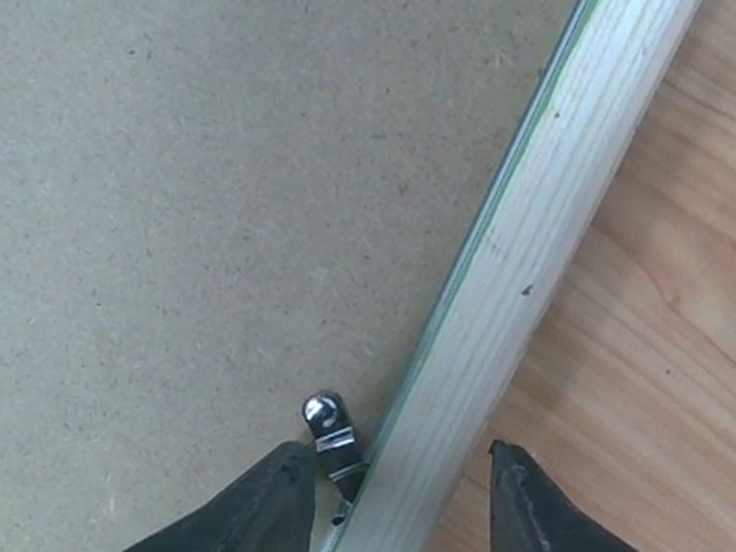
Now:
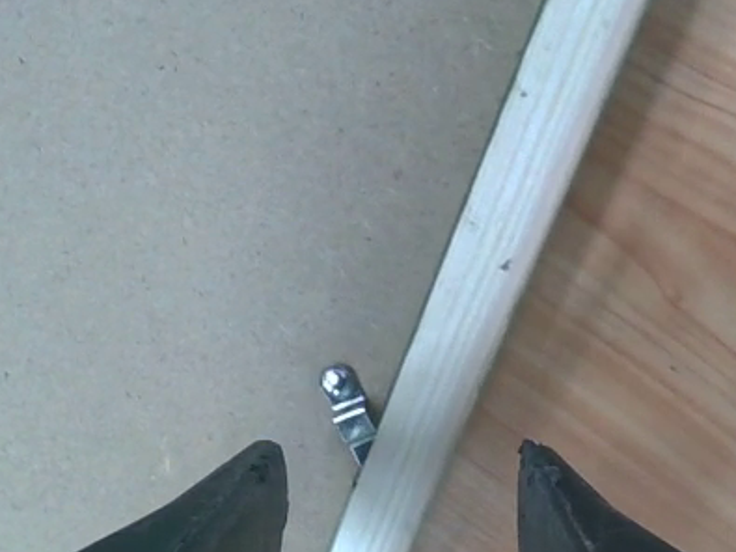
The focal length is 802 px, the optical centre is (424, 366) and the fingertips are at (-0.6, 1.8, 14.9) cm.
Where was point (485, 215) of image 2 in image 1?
[508, 238]
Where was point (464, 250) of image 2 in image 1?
[484, 274]
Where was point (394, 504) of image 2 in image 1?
[393, 533]
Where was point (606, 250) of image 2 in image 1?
[609, 254]
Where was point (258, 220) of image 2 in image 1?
[239, 232]
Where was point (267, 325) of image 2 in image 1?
[244, 348]
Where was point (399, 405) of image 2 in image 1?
[403, 434]
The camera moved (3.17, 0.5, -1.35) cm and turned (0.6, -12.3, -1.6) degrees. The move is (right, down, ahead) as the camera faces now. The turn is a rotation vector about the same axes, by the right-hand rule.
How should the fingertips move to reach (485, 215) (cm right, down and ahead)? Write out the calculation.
In image 1: (508, 238)
Lens distortion: small
Without the rotation = (508, 238) rotated by (-0.6, 12.3, 1.6) degrees = (692, 246)
Parallax in x = 692 - 485 = 207 px
Pixels from centre = 692 - 424 = 268 px
Depth = (focal length * move right - pixels from centre * move ahead) / parallax = (802 * 3.17 - 268 * (-1.35)) / 207 = (2542.34 - (-361.8)) / 207 = 2904.14 / 207 = 14.0 cm
Right of the camera = (x - centre x) * depth / focal length = (485 - 424) * 14.0 / 802 = 1.1 cm
Down from the camera = (y - centre y) * depth / focal length = (215 - 366) * 14.0 / 802 = -2.6 cm
Offset = (right, down, depth) - fingertips = (1.1, -2.6, 14.0) - (-0.6, 1.8, 14.9) = (1.7, -4.4, -0.9) cm
Between the fingers? no
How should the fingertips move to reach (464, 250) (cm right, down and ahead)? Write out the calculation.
In image 1: (484, 274)
Lens distortion: small
Without the rotation = (484, 274) rotated by (-0.6, 12.3, 1.6) degrees = (665, 283)
Parallax in x = 665 - 464 = 201 px
Pixels from centre = 665 - 424 = 241 px
Depth = (focal length * move right - pixels from centre * move ahead) / parallax = (802 * 3.17 - 241 * (-1.35)) / 201 = (2542.34 - (-325.35)) / 201 = 2867.69 / 201 = 14.3 cm
Right of the camera = (x - centre x) * depth / focal length = (464 - 424) * 14.3 / 802 = 0.7 cm
Down from the camera = (y - centre y) * depth / focal length = (250 - 366) * 14.3 / 802 = -2.1 cm
Offset = (right, down, depth) - fingertips = (0.7, -2.1, 14.3) - (-0.6, 1.8, 14.9) = (1.3, -3.9, -0.6) cm
Between the fingers? no
